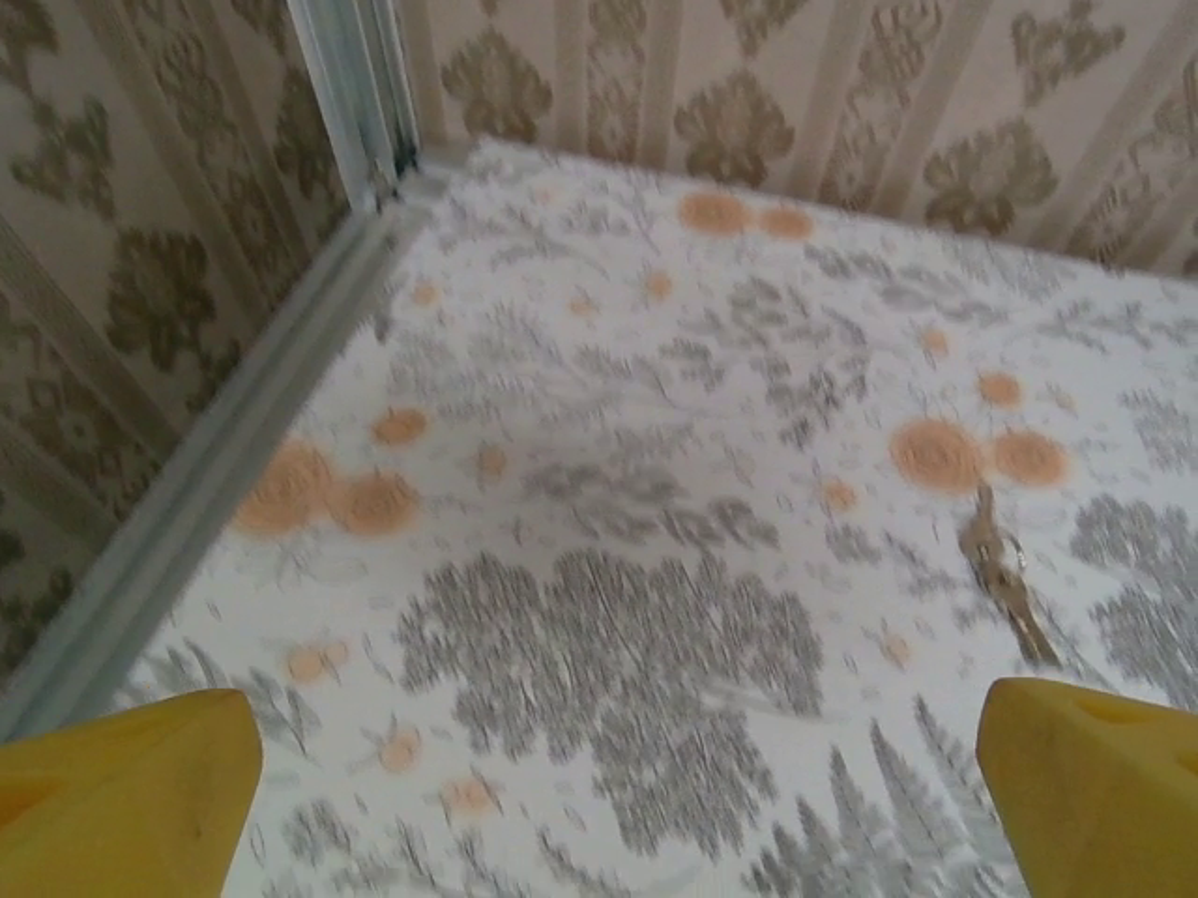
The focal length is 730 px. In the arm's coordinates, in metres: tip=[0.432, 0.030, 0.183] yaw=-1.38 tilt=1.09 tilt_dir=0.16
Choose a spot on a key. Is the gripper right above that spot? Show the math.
Key: pixel (1008, 590)
Spot straight below the gripper: (592, 873)
Offset right in the picture ≈ 0.163 m
Offset up in the picture ≈ 0.096 m
Picture right, in the arm's axes = (cos(yaw), sin(yaw)) = (cos(-1.38), sin(-1.38)) = (0.190, -0.982)
Picture up, in the arm's axes = (-sin(yaw), cos(yaw)) = (0.982, 0.190)
Move = offset right × picture right + offset up × picture up = 0.163 × (0.190, -0.982) + 0.096 × (0.982, 0.190) = (0.125, -0.142) m
Goal = tip + move = (0.432, 0.030) + (0.125, -0.142) = (0.557, -0.112) m
Distance to move = √(0.125² + (-0.142)²) = 0.189 m
Lined up (within 0.02 m)? 0.189 ≥ 0.02, so no
